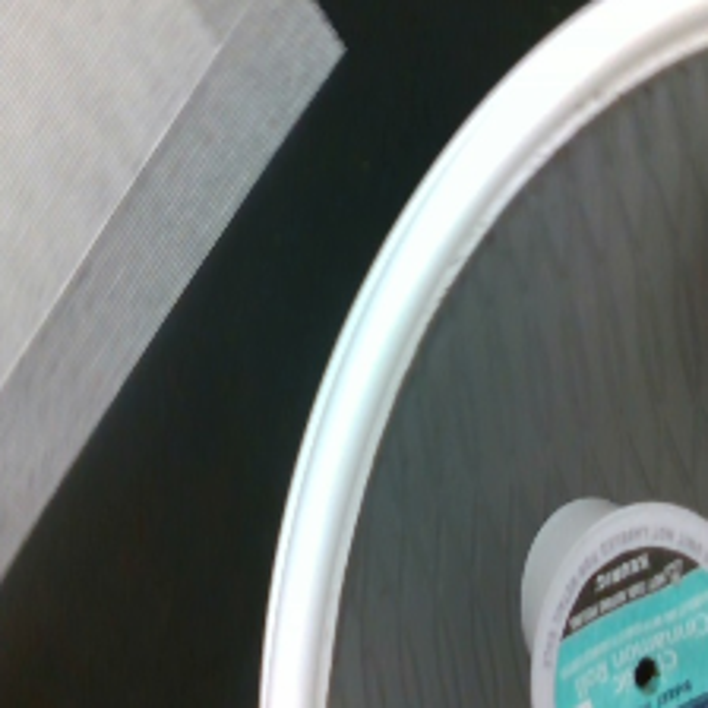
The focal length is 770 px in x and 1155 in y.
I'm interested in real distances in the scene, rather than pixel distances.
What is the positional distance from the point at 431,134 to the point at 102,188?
162 mm

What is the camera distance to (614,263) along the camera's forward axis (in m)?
0.208

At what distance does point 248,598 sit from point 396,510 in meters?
0.192

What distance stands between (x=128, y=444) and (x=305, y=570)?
200mm

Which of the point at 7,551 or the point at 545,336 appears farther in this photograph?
the point at 7,551

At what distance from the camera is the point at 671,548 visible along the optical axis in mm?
165

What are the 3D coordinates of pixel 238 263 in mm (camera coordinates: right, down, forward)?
(-62, -30, 381)

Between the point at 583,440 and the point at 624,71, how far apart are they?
6.5 cm

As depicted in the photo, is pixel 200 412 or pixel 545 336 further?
pixel 200 412

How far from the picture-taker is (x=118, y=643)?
1.253ft

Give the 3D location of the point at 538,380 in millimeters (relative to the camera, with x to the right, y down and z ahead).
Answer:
(47, 5, 209)

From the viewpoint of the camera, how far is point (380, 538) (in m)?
0.210

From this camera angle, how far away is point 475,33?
1.246 feet

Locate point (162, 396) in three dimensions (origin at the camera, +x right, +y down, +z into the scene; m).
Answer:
(-0.099, 0.014, 0.381)

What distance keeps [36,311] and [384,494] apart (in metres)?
0.241

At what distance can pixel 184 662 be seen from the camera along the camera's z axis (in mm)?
382

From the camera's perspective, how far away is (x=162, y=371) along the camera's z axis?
38.1 centimetres

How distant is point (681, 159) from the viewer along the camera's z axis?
0.207 m

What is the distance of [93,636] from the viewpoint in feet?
1.252
